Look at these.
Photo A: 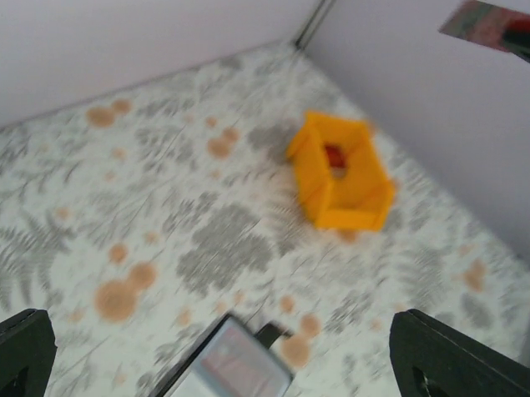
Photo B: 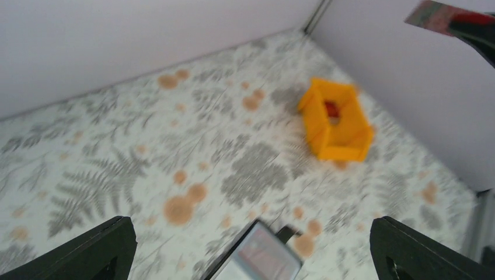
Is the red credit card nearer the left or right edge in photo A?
right

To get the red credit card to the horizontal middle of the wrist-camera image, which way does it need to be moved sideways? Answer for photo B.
left

